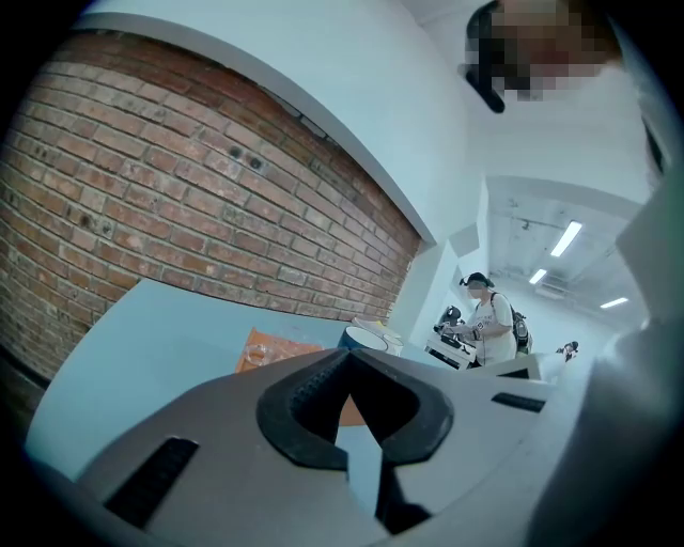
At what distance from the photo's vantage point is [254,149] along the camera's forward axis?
386 millimetres

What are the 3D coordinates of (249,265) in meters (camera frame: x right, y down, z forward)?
(-0.310, -0.024, 0.479)

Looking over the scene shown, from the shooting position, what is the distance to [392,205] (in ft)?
2.696

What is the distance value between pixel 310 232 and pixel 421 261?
2.642 ft

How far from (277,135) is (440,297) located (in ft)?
4.408

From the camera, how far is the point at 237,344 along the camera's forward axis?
0.310 metres

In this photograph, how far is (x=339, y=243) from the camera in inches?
26.59

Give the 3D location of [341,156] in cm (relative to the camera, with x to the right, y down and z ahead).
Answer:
(-1.6, -46.7, 56.6)

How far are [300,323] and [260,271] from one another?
23.7cm

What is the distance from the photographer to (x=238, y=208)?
0.416 m

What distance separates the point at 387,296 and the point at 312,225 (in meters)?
0.663

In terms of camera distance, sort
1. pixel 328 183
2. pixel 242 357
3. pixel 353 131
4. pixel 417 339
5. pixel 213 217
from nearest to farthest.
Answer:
pixel 242 357 < pixel 213 217 < pixel 353 131 < pixel 328 183 < pixel 417 339

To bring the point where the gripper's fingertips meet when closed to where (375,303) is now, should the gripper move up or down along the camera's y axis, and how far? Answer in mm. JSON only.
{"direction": "down", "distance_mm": 133}

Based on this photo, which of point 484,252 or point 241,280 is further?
point 484,252

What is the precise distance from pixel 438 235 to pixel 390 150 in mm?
653

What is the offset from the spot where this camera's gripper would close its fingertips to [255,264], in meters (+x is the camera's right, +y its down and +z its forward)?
(-0.302, -0.081, 0.381)

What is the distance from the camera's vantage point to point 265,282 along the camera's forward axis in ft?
1.726

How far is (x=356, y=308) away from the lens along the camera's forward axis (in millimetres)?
851

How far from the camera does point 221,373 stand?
21.4 cm

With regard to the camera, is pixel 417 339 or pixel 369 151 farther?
pixel 417 339

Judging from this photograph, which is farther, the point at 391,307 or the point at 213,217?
the point at 391,307

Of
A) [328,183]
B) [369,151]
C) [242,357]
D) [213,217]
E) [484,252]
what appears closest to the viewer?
[242,357]

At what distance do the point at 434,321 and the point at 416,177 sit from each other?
1045 mm

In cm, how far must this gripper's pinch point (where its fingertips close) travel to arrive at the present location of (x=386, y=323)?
105.8

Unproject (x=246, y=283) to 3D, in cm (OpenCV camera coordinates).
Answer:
(-32.7, 3.6, 48.5)

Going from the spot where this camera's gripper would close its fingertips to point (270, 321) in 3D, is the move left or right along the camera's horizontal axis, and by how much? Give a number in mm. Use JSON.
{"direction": "left", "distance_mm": 252}

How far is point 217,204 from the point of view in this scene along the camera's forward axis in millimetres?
374
